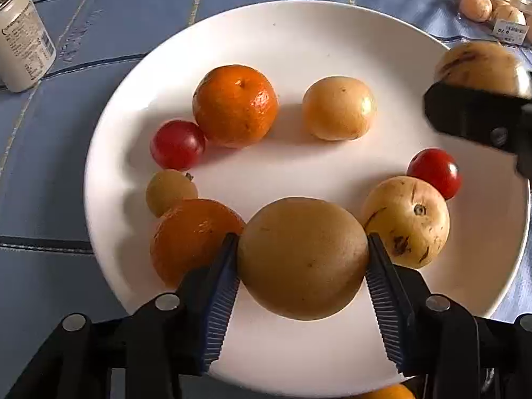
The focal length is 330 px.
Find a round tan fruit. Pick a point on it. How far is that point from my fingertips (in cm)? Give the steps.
Where the fingertips would meet: at (303, 242), depth: about 13.1 cm
Round tan fruit: at (301, 250), depth: about 9.6 cm
Forward = object depth - fingertip depth = 9.6 - 13.1 = -3.5 cm
Right of the fingertips: about -0.1 cm
Down from the fingertips: about -0.7 cm
Straight-line distance = sqrt(forward^2 + right^2 + down^2) = sqrt((-3.5)^2 + (-0.1)^2 + (-0.7)^2) = 3.6 cm
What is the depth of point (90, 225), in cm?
13.0
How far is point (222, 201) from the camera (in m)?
0.17
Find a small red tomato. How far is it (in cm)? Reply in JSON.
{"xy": [433, 166], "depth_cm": 16.3}
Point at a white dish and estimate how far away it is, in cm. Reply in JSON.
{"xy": [295, 41], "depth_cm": 23.8}
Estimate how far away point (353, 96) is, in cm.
18.1
